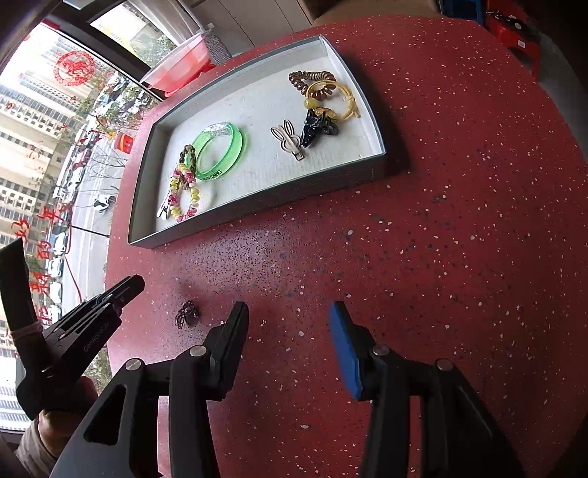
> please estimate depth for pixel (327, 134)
Roughly 18.1 cm
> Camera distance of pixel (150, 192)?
Roughly 27.1 cm
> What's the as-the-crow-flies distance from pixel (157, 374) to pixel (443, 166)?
Roughly 22.4 cm
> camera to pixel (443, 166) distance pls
Roughly 14.2 cm
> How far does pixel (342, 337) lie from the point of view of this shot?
Roughly 9.3 cm
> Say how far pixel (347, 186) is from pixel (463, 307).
Roughly 12.9 cm
